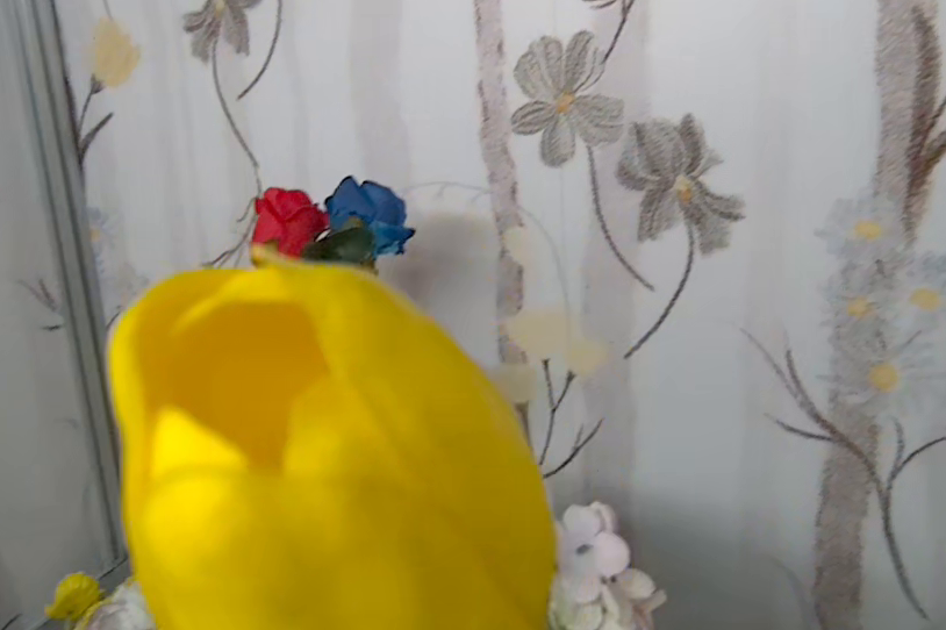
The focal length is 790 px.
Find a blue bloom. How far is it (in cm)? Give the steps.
Position in the image: (370, 206)
Edge pixels: (333, 192), (409, 237)
Size in the image = √((409 − 333)² + (237 − 192)²) = 88 px
Physical size ≈ 6.4 cm
Depth = focal length × physical size ÷ size in the image = 790 × 6.4 ÷ 88 = 57.5 cm
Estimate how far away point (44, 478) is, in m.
0.931
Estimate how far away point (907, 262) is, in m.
0.529
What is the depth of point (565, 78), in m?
0.624
